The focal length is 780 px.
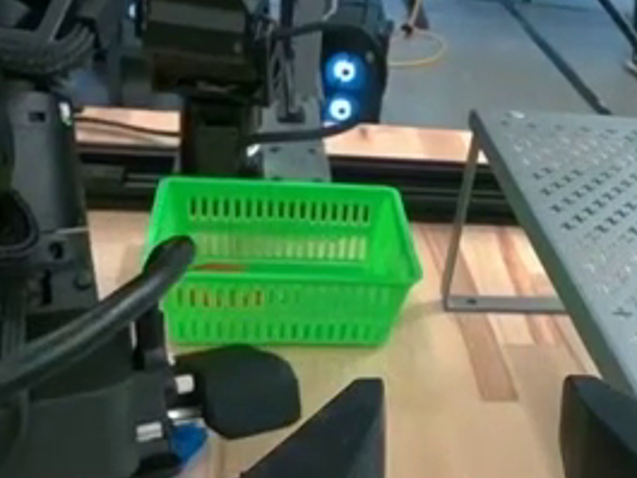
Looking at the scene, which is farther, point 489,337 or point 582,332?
point 489,337

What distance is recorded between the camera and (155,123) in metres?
0.68

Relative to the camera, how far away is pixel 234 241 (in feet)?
1.75

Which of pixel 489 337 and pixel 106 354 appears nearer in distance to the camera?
pixel 106 354

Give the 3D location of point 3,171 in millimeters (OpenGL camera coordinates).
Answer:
(-87, 18, -233)

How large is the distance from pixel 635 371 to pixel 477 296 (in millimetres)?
271

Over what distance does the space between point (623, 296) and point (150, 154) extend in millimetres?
419

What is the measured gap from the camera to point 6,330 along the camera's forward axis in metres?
0.25

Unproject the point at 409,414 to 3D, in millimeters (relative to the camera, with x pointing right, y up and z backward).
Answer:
(50, -96, -420)

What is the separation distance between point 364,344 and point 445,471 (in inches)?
4.11

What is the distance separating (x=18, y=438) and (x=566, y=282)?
0.657ft

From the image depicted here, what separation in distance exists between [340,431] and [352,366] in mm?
370

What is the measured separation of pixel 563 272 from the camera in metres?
0.30

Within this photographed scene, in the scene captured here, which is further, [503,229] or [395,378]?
[503,229]

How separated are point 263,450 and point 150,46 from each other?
0.26 m

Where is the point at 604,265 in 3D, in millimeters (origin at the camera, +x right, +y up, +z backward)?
(115, -11, -305)

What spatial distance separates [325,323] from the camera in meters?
0.45

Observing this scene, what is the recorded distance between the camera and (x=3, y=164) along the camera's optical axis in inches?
9.16

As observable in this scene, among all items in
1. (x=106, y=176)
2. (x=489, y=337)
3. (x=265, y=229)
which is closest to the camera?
(x=489, y=337)

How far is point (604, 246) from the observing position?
1.047ft

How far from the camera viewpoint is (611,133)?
0.43 meters

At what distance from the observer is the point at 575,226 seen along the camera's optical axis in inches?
13.09

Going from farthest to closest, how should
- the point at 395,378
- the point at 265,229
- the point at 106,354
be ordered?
the point at 265,229, the point at 395,378, the point at 106,354
